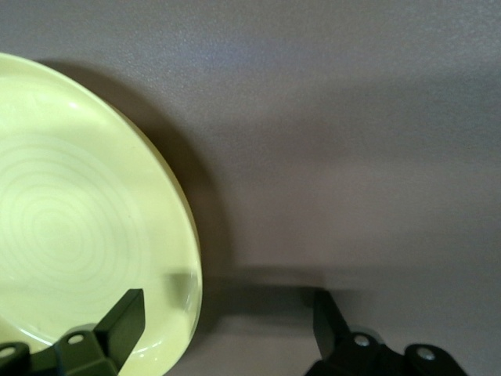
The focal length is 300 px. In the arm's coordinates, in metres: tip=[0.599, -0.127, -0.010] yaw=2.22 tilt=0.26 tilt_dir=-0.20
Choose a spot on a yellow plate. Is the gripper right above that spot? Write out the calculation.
Yellow plate: pixel (79, 235)
Where the gripper would land: (232, 299)
Offset right in the picture ≈ -0.077 m
Offset up in the picture ≈ 0.037 m
Picture right, in the arm's axes = (cos(yaw), sin(yaw)) = (cos(2.22), sin(2.22)) = (-0.605, 0.797)
Picture up, in the arm's axes = (-sin(yaw), cos(yaw)) = (-0.797, -0.605)
Move = offset right × picture right + offset up × picture up = -0.077 × (-0.605, 0.797) + 0.037 × (-0.797, -0.605) = (0.017, -0.084) m
New position = tip + move = (0.599, -0.127) + (0.017, -0.084) = (0.616, -0.211) m
Distance to move = √(0.017² + (-0.084)²) = 0.086 m
Lined up (within 0.02 m)? 0.086 ≥ 0.02, so no
